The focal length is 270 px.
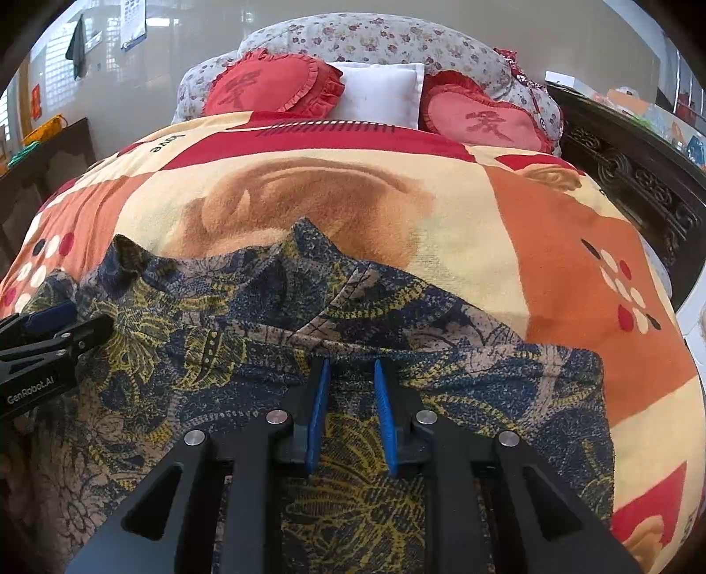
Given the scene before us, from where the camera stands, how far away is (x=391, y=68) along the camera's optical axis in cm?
52.6

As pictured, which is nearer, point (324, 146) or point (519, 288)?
point (519, 288)

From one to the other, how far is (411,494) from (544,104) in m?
1.073

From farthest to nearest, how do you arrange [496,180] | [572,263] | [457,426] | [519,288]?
[496,180]
[572,263]
[519,288]
[457,426]

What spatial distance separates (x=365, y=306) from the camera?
0.111 metres

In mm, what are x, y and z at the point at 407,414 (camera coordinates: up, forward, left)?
(-37, 79, -17)

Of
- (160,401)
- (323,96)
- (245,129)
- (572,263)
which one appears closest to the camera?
(160,401)

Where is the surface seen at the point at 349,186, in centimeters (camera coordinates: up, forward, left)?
(6.4, 14.8, 0.2)

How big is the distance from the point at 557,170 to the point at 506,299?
0.346 m

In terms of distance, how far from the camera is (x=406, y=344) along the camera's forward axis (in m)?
0.110

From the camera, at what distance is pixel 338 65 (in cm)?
52.2

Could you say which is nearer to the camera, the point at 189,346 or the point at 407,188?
the point at 189,346

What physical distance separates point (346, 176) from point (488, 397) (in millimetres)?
141

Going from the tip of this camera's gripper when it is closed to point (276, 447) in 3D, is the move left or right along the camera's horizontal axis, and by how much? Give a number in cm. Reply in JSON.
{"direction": "left", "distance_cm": 2.3}

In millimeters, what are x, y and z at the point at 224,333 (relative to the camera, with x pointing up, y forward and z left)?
(-17, 111, 58)

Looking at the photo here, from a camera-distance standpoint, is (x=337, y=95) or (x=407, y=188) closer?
(x=407, y=188)

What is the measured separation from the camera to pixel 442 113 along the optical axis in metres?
0.566

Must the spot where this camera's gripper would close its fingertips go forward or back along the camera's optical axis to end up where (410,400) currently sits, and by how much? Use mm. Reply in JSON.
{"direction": "back", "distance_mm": 44}

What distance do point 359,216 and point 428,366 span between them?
8.2cm

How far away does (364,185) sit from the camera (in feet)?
0.490

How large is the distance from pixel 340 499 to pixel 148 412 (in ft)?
0.300

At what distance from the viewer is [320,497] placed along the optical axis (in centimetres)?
7.8

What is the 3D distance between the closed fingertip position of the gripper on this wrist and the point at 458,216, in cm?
10.8

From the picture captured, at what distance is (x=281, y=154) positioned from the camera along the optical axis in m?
0.187

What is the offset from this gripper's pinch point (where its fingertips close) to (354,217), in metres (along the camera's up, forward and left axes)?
(0.078, 0.008, 0.001)

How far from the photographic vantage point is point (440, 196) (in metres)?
0.160
